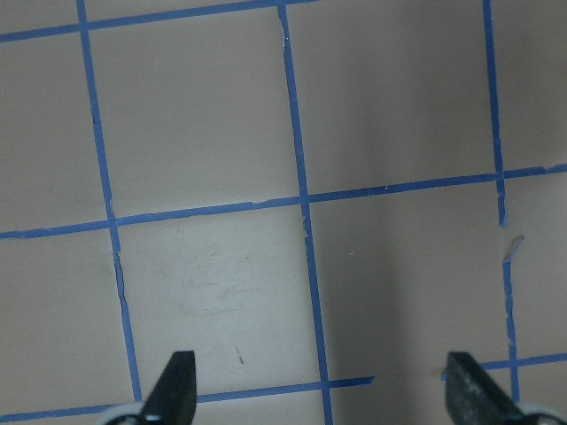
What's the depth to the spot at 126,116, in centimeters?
49.9 cm.
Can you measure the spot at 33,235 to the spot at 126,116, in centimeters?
18.9 cm.
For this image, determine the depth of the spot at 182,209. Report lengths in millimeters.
508 mm.
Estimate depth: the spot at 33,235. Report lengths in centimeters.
51.2 cm.
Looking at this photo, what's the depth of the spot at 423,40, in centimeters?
49.1 cm.
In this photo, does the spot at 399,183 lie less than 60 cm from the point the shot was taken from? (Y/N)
Y.
